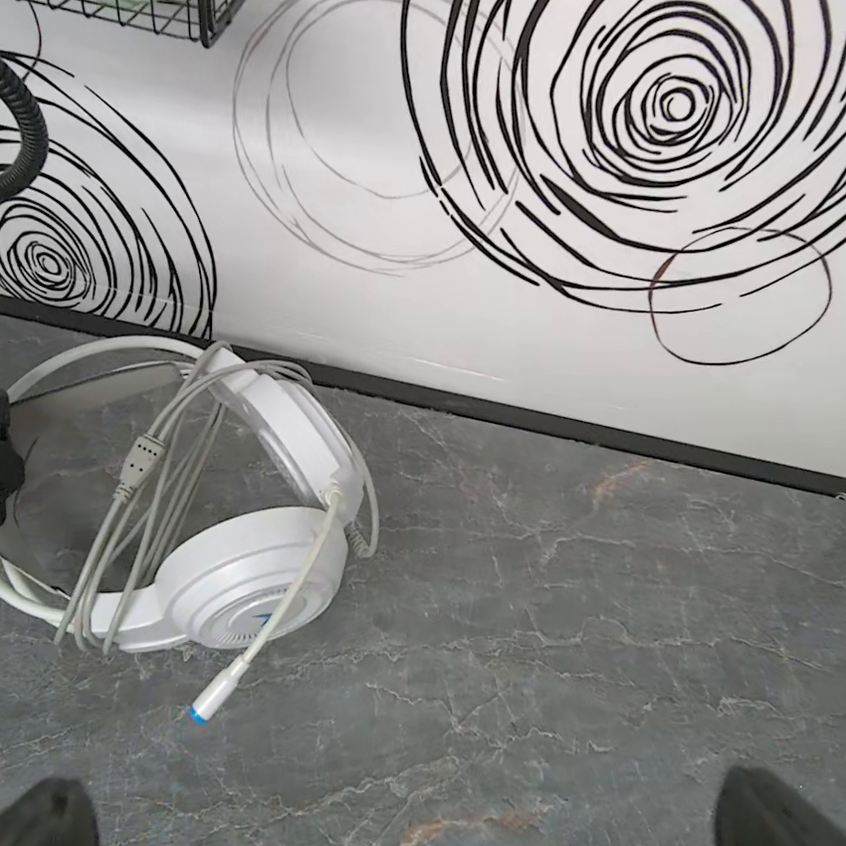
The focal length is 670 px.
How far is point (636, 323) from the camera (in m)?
0.51
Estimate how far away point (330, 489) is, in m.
0.33
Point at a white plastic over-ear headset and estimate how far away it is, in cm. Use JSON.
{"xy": [249, 578], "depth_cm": 30.0}
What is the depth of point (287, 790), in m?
0.36
